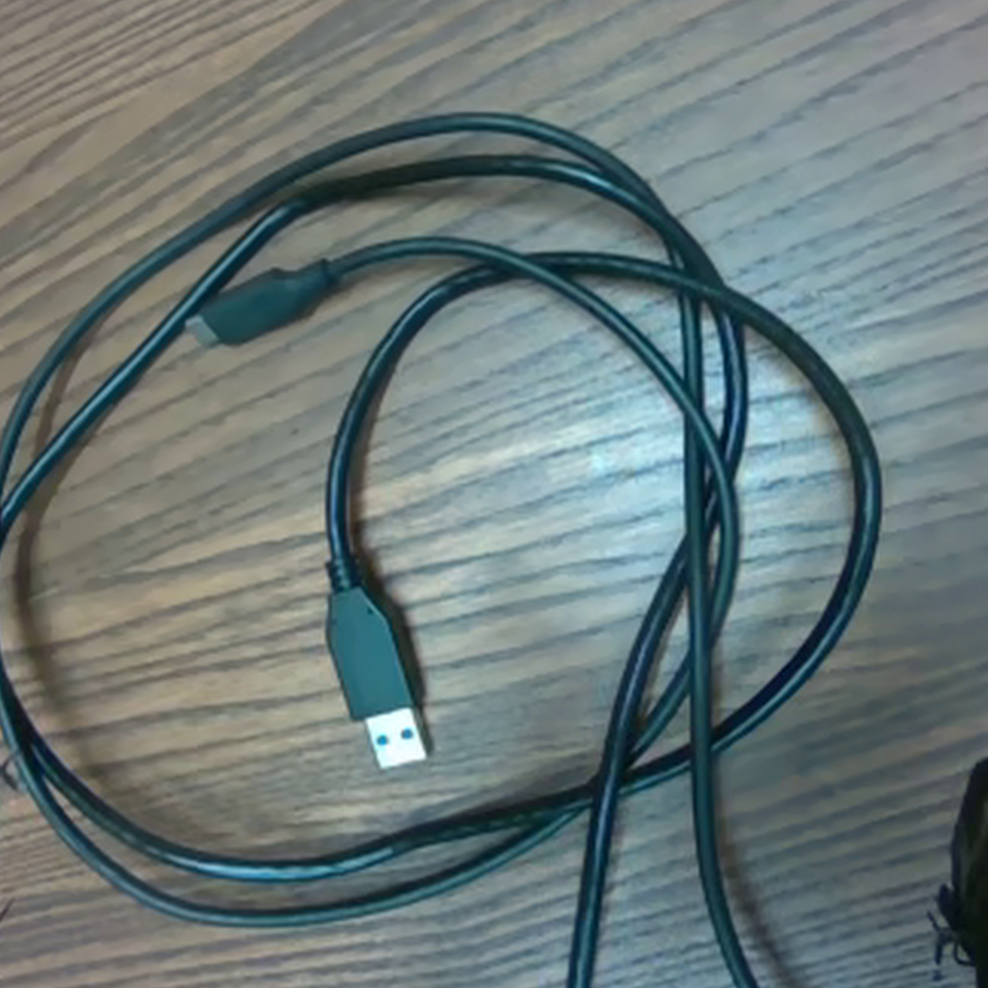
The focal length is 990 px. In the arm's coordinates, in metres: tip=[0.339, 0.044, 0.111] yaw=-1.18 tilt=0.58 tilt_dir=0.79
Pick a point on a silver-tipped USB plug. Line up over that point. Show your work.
Silver-tipped USB plug: at (378, 697)
Spot straight below the gripper: (622, 663)
Error right in the picture ≈ -0.053 m
Error up in the picture ≈ -0.008 m
Picture right, in the arm's axes = (cos(yaw), sin(yaw)) = (cos(-1.18), sin(-1.18)) = (0.381, -0.925)
Picture up, in the arm's axes = (-sin(yaw), cos(yaw)) = (0.925, 0.381)
Move = error right * picture right + error up * picture up = -0.053 * (0.381, -0.925) + (-0.008) * (0.925, 0.381) = (-0.028, 0.046) m
Target = tip + move = (0.339, 0.044) + (-0.028, 0.046) = (0.311, 0.090) m
Distance to move = sqrt((-0.028)^2 + 0.046^2) = 0.054 m
Already lined up (within 0.02 m)? 0.054 >= 0.02, so no
